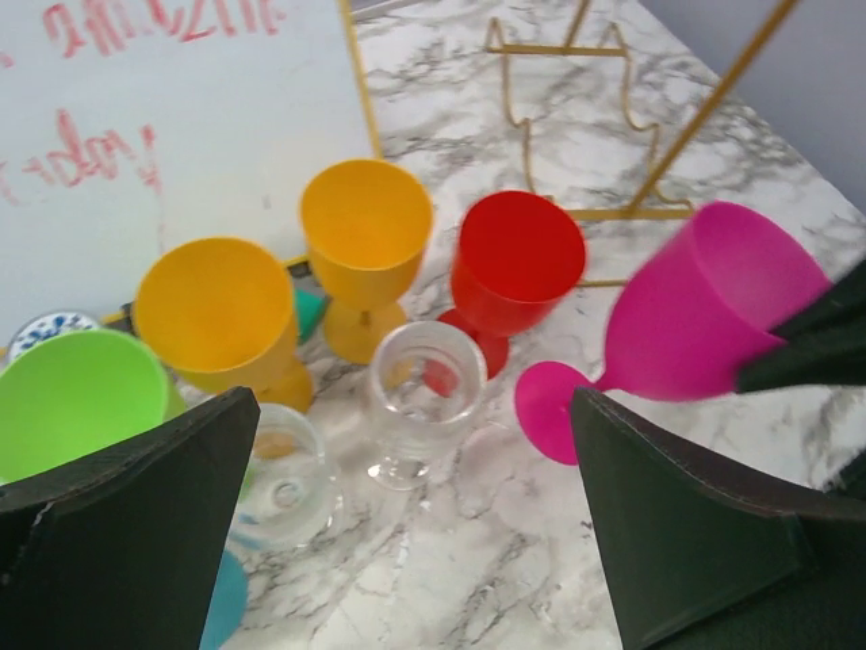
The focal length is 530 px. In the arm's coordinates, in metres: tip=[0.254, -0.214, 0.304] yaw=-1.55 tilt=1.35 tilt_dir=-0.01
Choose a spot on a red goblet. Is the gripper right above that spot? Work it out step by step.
Red goblet: pixel (517, 257)
Spot straight below the gripper: (375, 529)
Offset right in the picture ≈ 0.090 m
Offset up in the picture ≈ 0.174 m
Picture right, in the arm's axes = (cos(yaw), sin(yaw)) = (cos(-1.55), sin(-1.55)) = (0.021, -1.000)
Picture up, in the arm's axes = (-sin(yaw), cos(yaw)) = (1.000, 0.021)
Move = offset right × picture right + offset up × picture up = 0.090 × (0.021, -1.000) + 0.174 × (1.000, 0.021) = (0.176, -0.086) m
Goal = tip + move = (0.254, -0.214) + (0.176, -0.086) = (0.430, -0.300) m
Distance to move = √(0.176² + (-0.086)²) = 0.196 m
Lined up (within 0.02 m)? 0.196 ≥ 0.02, so no
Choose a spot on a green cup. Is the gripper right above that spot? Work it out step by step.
Green cup: pixel (68, 400)
Spot straight below the gripper: (375, 529)
Offset right in the picture ≈ -0.179 m
Offset up in the picture ≈ 0.050 m
Picture right, in the arm's axes = (cos(yaw), sin(yaw)) = (cos(-1.55), sin(-1.55)) = (0.021, -1.000)
Picture up, in the arm's axes = (-sin(yaw), cos(yaw)) = (1.000, 0.021)
Move = offset right × picture right + offset up × picture up = -0.179 × (0.021, -1.000) + 0.050 × (1.000, 0.021) = (0.046, 0.180) m
Goal = tip + move = (0.254, -0.214) + (0.046, 0.180) = (0.300, -0.034) m
Distance to move = √(0.046² + 0.180²) = 0.186 m
Lined up (within 0.02 m)? 0.186 ≥ 0.02, so no
